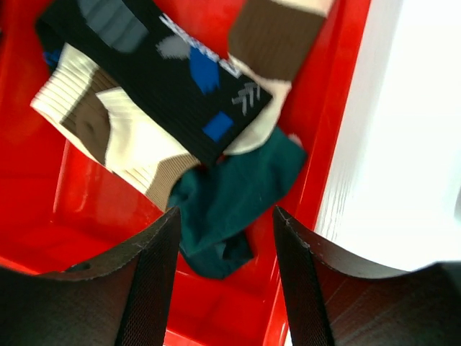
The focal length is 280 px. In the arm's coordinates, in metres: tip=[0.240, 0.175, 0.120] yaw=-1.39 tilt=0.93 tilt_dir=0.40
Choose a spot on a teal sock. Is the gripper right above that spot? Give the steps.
Teal sock: pixel (227, 202)
Where the gripper would land: (247, 205)
Error right in the image ≈ -0.019 m
Error up in the image ≈ 0.001 m
Image right, in the arm's axes = (cos(yaw), sin(yaw)) = (cos(-1.39), sin(-1.39)) = (0.180, -0.984)
Image up, in the arm's axes = (-sin(yaw), cos(yaw)) = (0.984, 0.180)
Move = error right · image right + error up · image up = -0.019 · (0.180, -0.984) + 0.001 · (0.984, 0.180) = (-0.002, 0.019) m
Goal = tip + move = (0.240, 0.175) + (-0.002, 0.019) = (0.238, 0.194) m
Length of the move = √((-0.002)² + 0.019²) = 0.019 m
Lined up (within 0.02 m)? 0.019 < 0.02, so yes
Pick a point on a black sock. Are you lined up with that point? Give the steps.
Black sock: pixel (173, 79)
Where the gripper would land: (247, 205)
Error right in the image ≈ -0.072 m
Error up in the image ≈ 0.109 m
Image right, in the arm's axes = (cos(yaw), sin(yaw)) = (cos(-1.39), sin(-1.39)) = (0.180, -0.984)
Image up, in the arm's axes = (-sin(yaw), cos(yaw)) = (0.984, 0.180)
Move = error right · image right + error up · image up = -0.072 · (0.180, -0.984) + 0.109 · (0.984, 0.180) = (0.094, 0.090) m
Goal = tip + move = (0.240, 0.175) + (0.094, 0.090) = (0.334, 0.265) m
Length of the move = √(0.094² + 0.090²) = 0.130 m
Lined up (within 0.02 m)? 0.130 ≥ 0.02, so no
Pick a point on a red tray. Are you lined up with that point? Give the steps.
Red tray: pixel (94, 223)
Where the gripper would land: (247, 205)
Error right in the image ≈ -0.183 m
Error up in the image ≈ -0.026 m
Image right, in the arm's axes = (cos(yaw), sin(yaw)) = (cos(-1.39), sin(-1.39)) = (0.180, -0.984)
Image up, in the arm's axes = (-sin(yaw), cos(yaw)) = (0.984, 0.180)
Move = error right · image right + error up · image up = -0.183 · (0.180, -0.984) + (-0.026) · (0.984, 0.180) = (-0.059, 0.175) m
Goal = tip + move = (0.240, 0.175) + (-0.059, 0.175) = (0.181, 0.350) m
Length of the move = √((-0.059)² + 0.175²) = 0.185 m
Lined up (within 0.02 m)? 0.185 ≥ 0.02, so no
